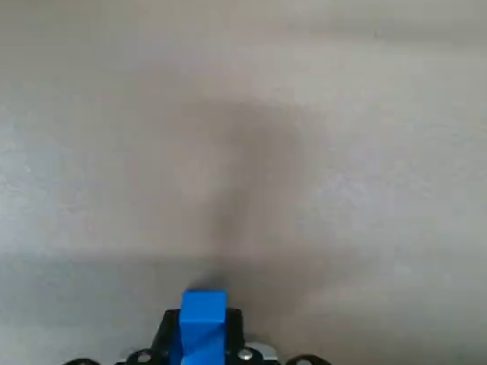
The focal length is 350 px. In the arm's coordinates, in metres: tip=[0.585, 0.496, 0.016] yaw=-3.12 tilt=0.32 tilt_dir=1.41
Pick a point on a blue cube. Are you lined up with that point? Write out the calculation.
Blue cube: pixel (202, 334)
Spot straight below the gripper: (205, 324)
Error right in the picture ~ 0.000 m
Error up in the picture ~ 0.009 m (as if seen from straight overhead; perspective puts the point's pixel below the landing spot)
Picture right, in the arm's axes = (cos(yaw), sin(yaw)) = (cos(-3.12), sin(-3.12)) = (-1.000, -0.022)
Picture up, in the arm's axes = (-sin(yaw), cos(yaw)) = (0.022, -1.000)
Move = error right * picture right + error up * picture up = 0.000 * (-1.000, -0.022) + 0.009 * (0.022, -1.000) = (0.000, -0.009) m
New position = tip + move = (0.585, 0.496) + (0.000, -0.009) = (0.585, 0.487) m
Length of the move = sqrt(0.000**2 + (-0.009)**2) = 0.009 m
Lined up (within 0.02 m)? 0.009 < 0.02, so yes
